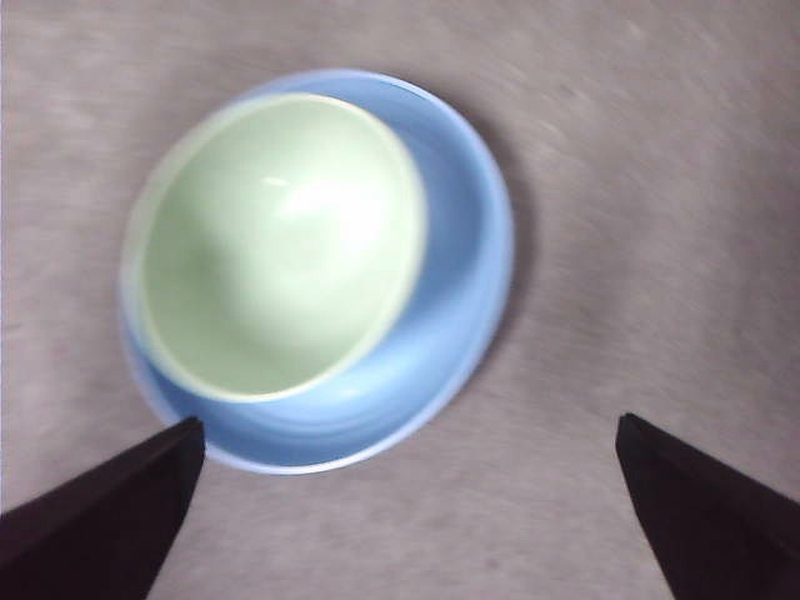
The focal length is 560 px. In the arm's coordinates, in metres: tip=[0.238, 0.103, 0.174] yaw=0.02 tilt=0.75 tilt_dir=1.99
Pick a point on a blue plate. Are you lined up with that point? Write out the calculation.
Blue plate: pixel (343, 421)
Going straight down, the gripper lands at: (519, 459)
Error right in the image ≈ -0.084 m
Error up in the image ≈ 0.018 m
Image right, in the arm's axes = (cos(yaw), sin(yaw)) = (cos(0.02), sin(0.02)) = (1.000, 0.020)
Image up, in the arm's axes = (-sin(yaw), cos(yaw)) = (-0.020, 1.000)
Move = error right × image right + error up × image up = -0.084 × (1.000, 0.020) + 0.018 × (-0.020, 1.000) = (-0.084, 0.016) m
Goal = tip + move = (0.238, 0.103) + (-0.084, 0.016) = (0.154, 0.119) m
Distance to move = √((-0.084)² + 0.016²) = 0.086 m
Lined up (within 0.02 m)? 0.086 ≥ 0.02, so no
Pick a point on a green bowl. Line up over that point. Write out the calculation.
Green bowl: pixel (276, 243)
Going straight down, the gripper lands at: (519, 459)
Error right in the image ≈ -0.117 m
Error up in the image ≈ 0.108 m
Image right, in the arm's axes = (cos(yaw), sin(yaw)) = (cos(0.02), sin(0.02)) = (1.000, 0.020)
Image up, in the arm's axes = (-sin(yaw), cos(yaw)) = (-0.020, 1.000)
Move = error right × image right + error up × image up = -0.117 × (1.000, 0.020) + 0.108 × (-0.020, 1.000) = (-0.119, 0.106) m
Goal = tip + move = (0.238, 0.103) + (-0.119, 0.106) = (0.119, 0.209) m
Distance to move = √((-0.119)² + 0.106²) = 0.159 m
Lined up already (within 0.02 m)? 0.159 ≥ 0.02, so no
